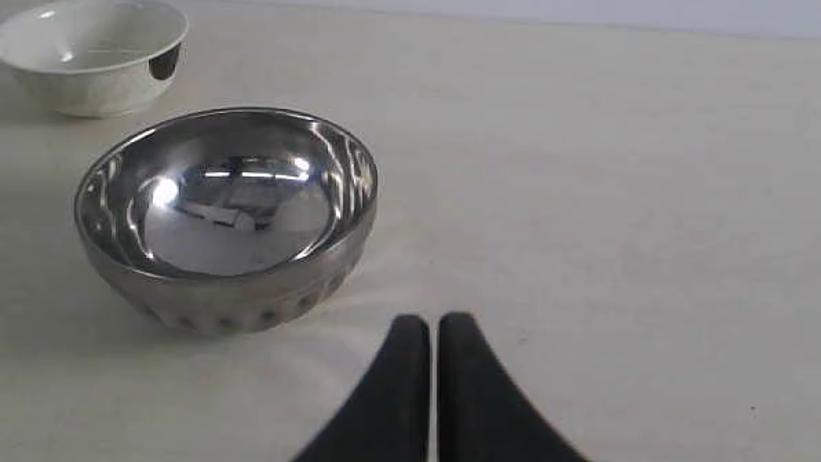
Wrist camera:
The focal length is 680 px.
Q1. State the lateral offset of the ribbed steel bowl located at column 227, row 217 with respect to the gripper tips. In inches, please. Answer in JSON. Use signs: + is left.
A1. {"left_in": 4.7}

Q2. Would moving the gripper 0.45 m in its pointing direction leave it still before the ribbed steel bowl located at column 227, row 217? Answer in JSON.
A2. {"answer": false}

